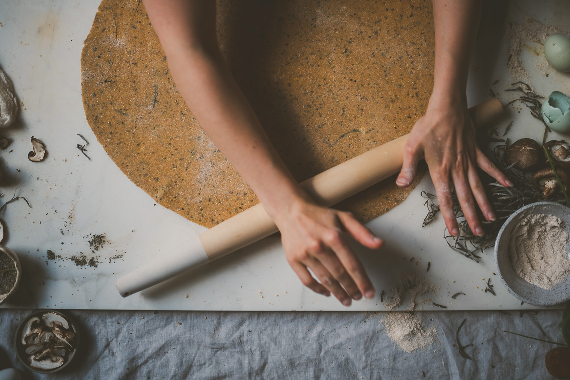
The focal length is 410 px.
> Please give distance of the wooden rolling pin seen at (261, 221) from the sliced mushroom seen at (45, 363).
34.0 centimetres
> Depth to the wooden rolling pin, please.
48.0 centimetres
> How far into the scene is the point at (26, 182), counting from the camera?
54.6 centimetres
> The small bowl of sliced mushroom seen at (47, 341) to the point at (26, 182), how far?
20.8 centimetres
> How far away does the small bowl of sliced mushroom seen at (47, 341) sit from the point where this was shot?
52.9 centimetres
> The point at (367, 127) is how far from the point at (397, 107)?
4.6 centimetres
